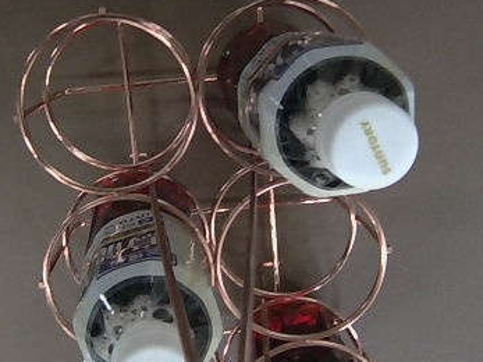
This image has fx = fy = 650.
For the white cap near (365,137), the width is 4 cm.
